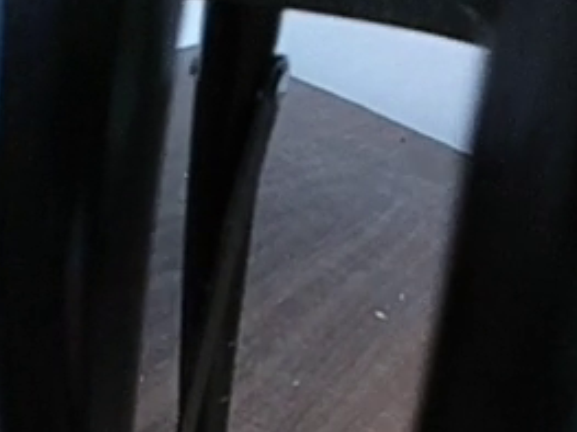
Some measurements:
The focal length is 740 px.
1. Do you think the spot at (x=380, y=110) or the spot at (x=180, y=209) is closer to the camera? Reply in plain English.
The closer one is the spot at (x=180, y=209).
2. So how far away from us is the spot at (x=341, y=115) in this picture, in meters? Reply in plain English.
The spot at (x=341, y=115) sits about 0.577 m away.
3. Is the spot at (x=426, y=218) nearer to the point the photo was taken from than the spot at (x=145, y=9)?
No
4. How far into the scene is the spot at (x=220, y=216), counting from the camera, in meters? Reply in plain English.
Somewhere near 0.135 m.
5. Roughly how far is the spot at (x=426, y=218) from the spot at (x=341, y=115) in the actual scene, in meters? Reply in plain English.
Around 0.155 m, point to point.
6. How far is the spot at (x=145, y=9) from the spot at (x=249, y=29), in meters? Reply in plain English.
Roughly 0.063 m in a straight line.
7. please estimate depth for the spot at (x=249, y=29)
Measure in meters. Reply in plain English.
I'd say 0.122 m.
